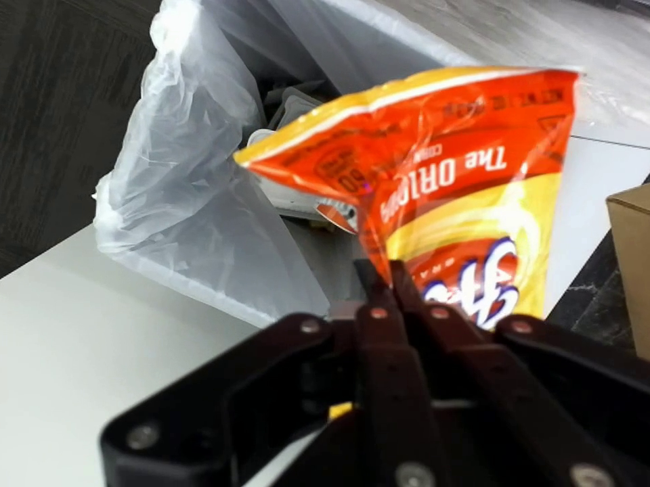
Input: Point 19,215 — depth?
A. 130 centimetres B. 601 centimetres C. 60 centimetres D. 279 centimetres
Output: A
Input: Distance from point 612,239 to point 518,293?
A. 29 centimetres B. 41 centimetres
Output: A
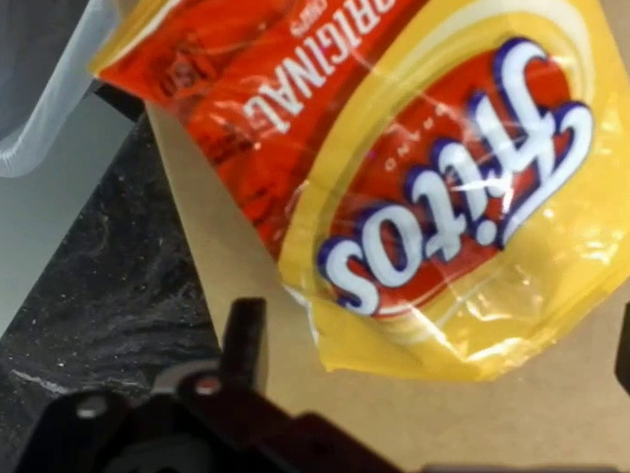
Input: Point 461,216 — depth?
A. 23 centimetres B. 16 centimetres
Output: B
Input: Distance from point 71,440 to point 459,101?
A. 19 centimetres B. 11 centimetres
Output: B
